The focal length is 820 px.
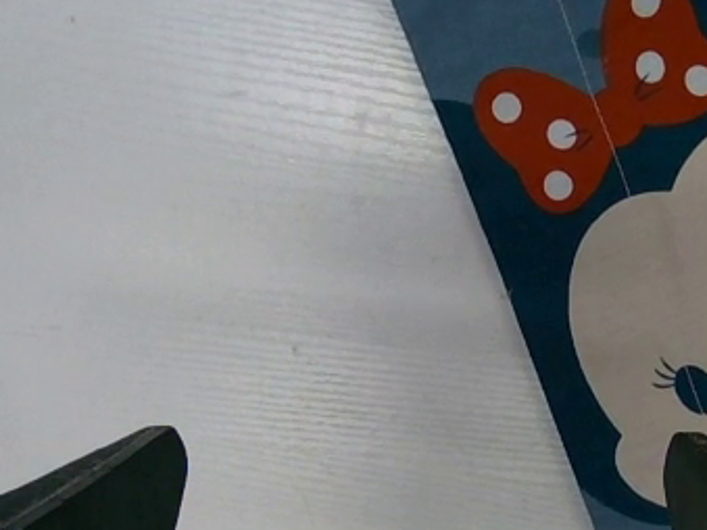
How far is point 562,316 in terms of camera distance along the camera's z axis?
26.9 cm

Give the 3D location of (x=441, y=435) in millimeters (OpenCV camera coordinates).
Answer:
(31, 60, 281)

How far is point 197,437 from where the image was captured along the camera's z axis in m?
0.29

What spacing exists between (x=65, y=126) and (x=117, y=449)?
7.04 inches

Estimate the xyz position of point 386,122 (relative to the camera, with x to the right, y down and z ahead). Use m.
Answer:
(0.011, -0.046, 0.271)

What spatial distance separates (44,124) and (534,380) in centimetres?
18.4

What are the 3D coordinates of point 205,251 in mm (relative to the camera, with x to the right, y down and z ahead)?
(-49, -4, 285)

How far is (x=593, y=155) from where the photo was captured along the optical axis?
0.858 ft

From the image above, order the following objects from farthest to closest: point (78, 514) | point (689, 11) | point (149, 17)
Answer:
1. point (149, 17)
2. point (689, 11)
3. point (78, 514)

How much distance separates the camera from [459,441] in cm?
28.1

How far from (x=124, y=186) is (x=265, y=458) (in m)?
0.10

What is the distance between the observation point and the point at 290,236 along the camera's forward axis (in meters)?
0.28

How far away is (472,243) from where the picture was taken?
27.2 cm

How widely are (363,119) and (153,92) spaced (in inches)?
2.72

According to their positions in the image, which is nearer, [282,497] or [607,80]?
[607,80]

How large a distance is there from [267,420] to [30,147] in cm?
12.0

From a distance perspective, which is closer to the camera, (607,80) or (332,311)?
(607,80)

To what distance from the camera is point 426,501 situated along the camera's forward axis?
285mm

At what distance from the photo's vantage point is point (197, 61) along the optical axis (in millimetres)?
278

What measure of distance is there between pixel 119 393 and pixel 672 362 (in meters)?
0.19

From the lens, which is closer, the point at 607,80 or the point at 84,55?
the point at 607,80

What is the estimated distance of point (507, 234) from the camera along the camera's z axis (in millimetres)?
268

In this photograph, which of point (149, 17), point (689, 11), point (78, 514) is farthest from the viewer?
point (149, 17)
